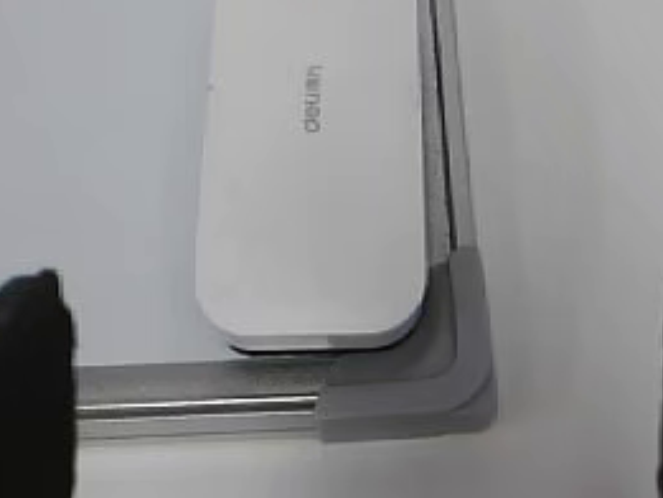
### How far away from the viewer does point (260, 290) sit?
12.9 in

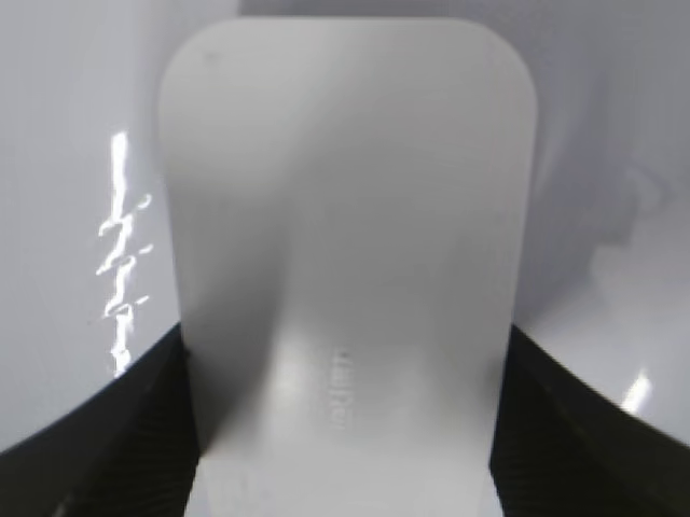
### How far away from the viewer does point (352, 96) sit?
3.3 in

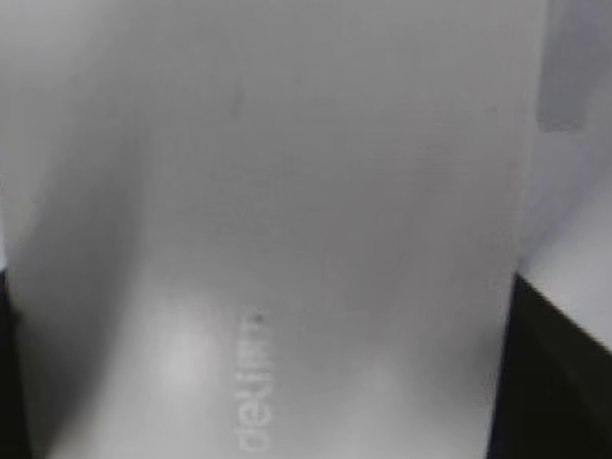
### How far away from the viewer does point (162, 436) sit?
4.3 in

